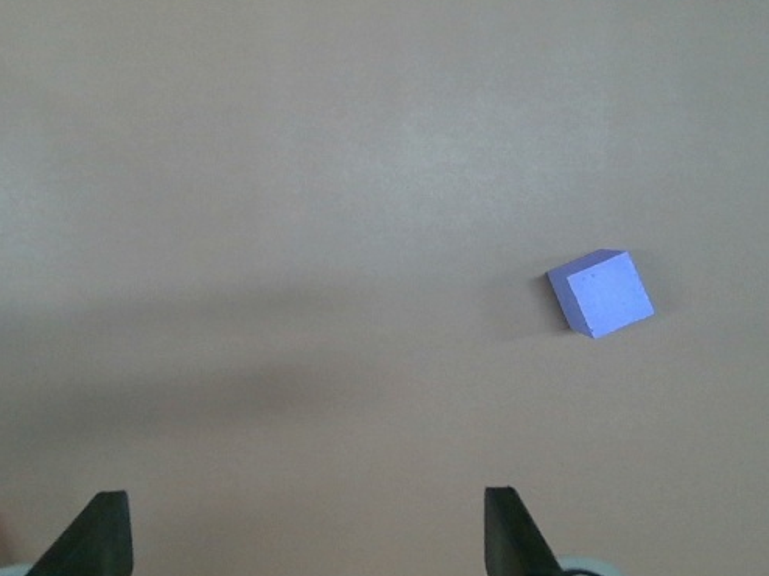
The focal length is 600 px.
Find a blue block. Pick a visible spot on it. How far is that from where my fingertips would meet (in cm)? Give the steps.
Where the fingertips would meet: pixel (309, 497), depth ≈ 16.4 cm
Blue block: pixel (600, 290), depth ≈ 52.1 cm
Forward = object depth − fingertip depth = 52.1 − 16.4 = 35.7 cm
Right of the fingertips ≈ 22.8 cm
Down from the fingertips ≈ -4.9 cm
Straight-line distance = √(forward² + right² + down²) = √(35.7² + 22.8² + (-4.9)²) = 42.6 cm
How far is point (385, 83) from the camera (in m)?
0.566
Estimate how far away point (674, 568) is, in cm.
60.8
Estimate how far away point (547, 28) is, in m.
0.557
